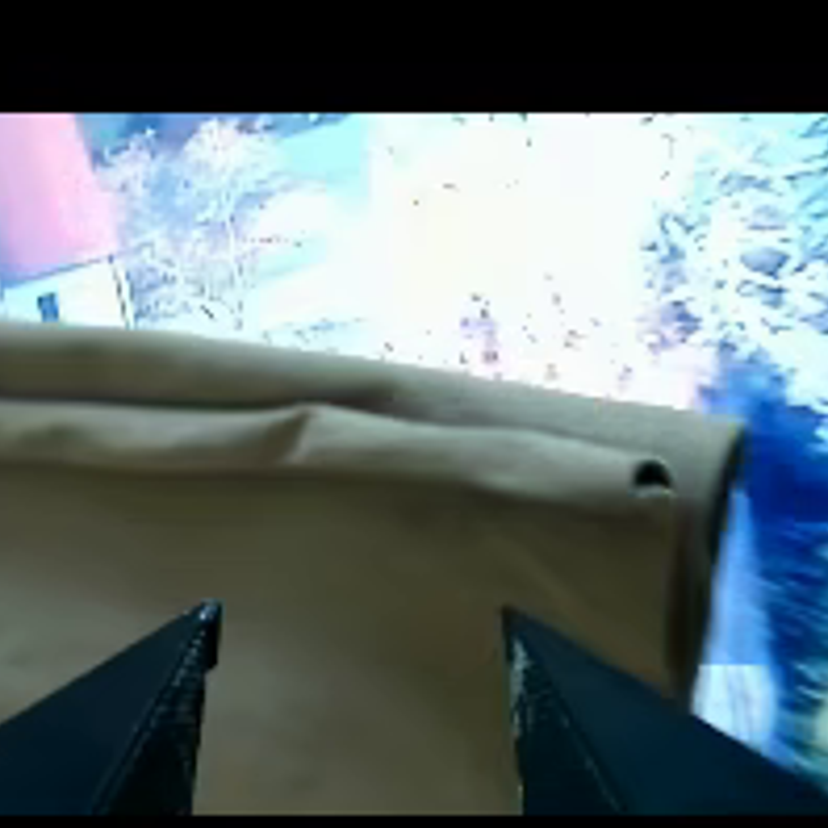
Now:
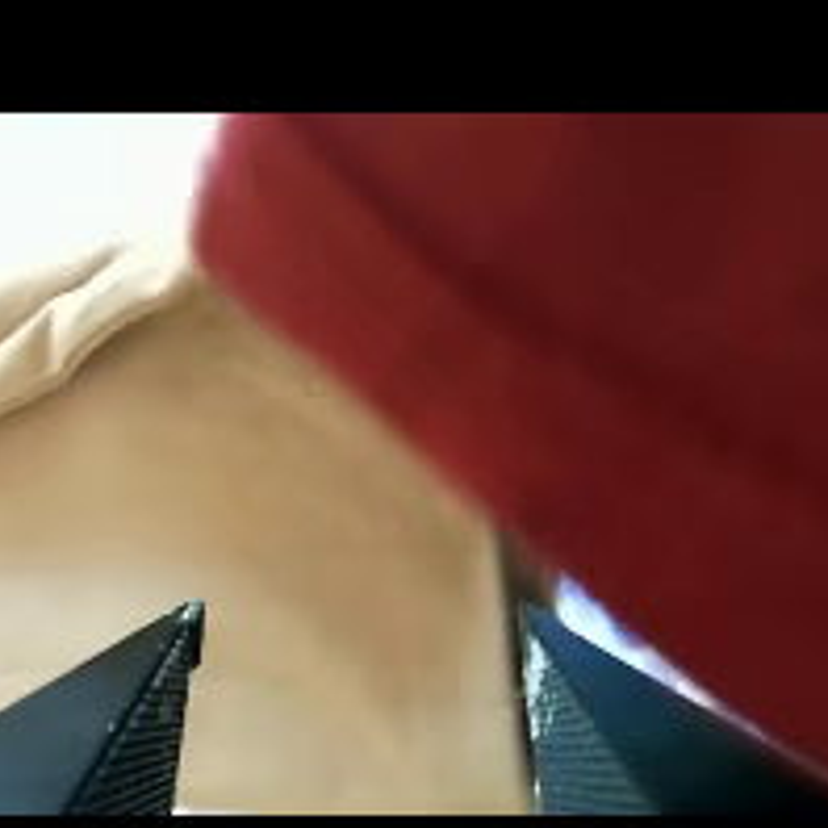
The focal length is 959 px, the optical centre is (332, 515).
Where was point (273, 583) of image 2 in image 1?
[413, 688]
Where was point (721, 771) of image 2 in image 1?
on the gripper
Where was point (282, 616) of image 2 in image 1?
[410, 717]
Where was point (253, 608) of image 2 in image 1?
[382, 701]
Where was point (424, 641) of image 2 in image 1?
hidden
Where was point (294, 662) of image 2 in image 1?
[407, 758]
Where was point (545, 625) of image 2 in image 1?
on the gripper
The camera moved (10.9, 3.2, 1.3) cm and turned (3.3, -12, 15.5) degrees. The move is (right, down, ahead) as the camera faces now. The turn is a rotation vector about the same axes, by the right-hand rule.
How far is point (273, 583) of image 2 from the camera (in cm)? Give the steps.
Same point in image 1: (413, 688)
Lens distortion: small
Corrected for the turn = (413, 688) rotated by (-3.3, 12, -15.5) degrees = (676, 697)
Parallax in x = 676 - 273 = 403 px
Pixels from centre = 676 - 332 = 344 px
Depth = (focal length × move right - pixels from centre × move ahead) / parallax = (959 × 10.9 - 344 × 1.3) / 403 = (10453.1 - 447.2) / 403 = 10005.9 / 403 = 24.8 cm
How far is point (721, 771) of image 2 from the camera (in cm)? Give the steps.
Same point in image 1: it moves with the camera, so can't triangulate
Depth by eye ≈ 10.7 cm
